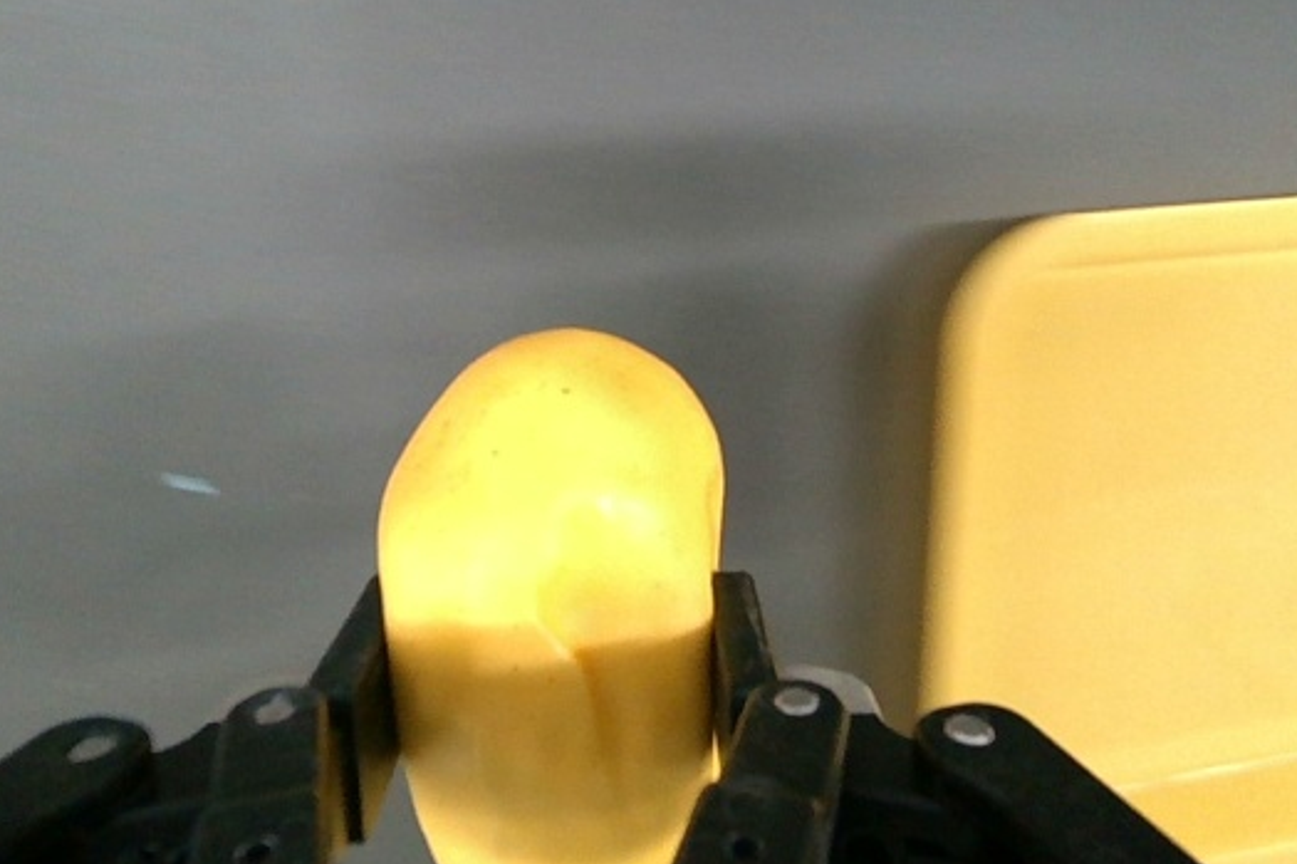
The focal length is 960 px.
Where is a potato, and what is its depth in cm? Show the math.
Location: (545, 516)
Edge pixels: (382, 607), (711, 607)
Apparent size = 711 − 382 = 329 px
Actual size ≈ 4.8 cm
Distance = focal length × actual size / apparent size = 960 × 4.8 / 329 = 14.0 cm
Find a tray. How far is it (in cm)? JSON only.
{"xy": [1174, 516], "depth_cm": 34.2}
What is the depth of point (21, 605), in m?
0.277
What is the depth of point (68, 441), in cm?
26.8
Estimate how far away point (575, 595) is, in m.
0.128
